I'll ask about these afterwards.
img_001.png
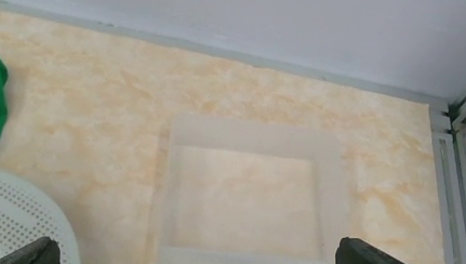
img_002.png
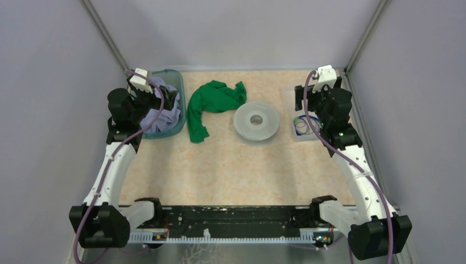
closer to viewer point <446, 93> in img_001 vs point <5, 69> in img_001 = point <5, 69> in img_001
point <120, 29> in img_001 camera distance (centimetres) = 60.3
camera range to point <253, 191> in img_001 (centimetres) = 49.9
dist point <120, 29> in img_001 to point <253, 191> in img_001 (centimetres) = 27.3
